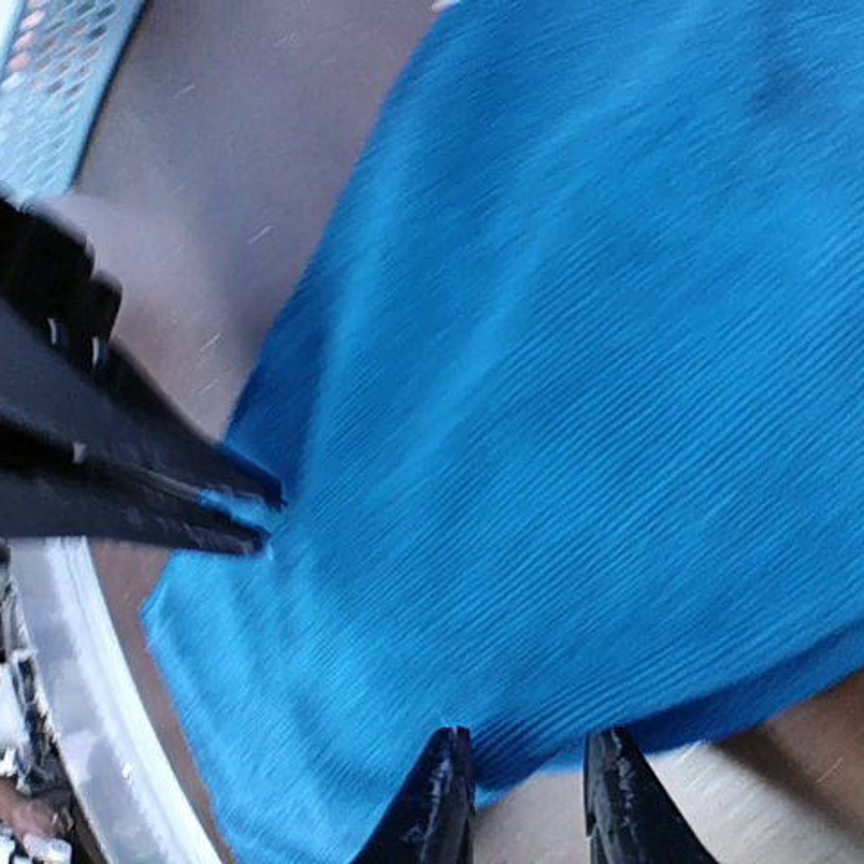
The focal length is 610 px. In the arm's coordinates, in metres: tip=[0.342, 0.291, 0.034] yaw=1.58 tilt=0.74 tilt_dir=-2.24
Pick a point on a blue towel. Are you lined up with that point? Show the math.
Blue towel: pixel (668, 378)
Spot straight below the gripper: (546, 744)
Gap right in the image ≈ 0.021 m
Gap up in the image ≈ 0.061 m
Image right, in the arm's axes = (cos(yaw), sin(yaw)) = (cos(1.58), sin(1.58)) = (-0.009, 1.000)
Image up, in the arm's axes = (-sin(yaw), cos(yaw)) = (-1.000, -0.009)
Move = gap right × image right + gap up × image up = 0.021 × (-0.009, 1.000) + 0.061 × (-1.000, -0.009) = (-0.061, 0.020) m
Target = tip + move = (0.342, 0.291) + (-0.061, 0.020) = (0.281, 0.311) m
Length of the move = √((-0.061)² + 0.020²) = 0.064 m
Lined up (within 0.02 m)? 0.064 ≥ 0.02, so no
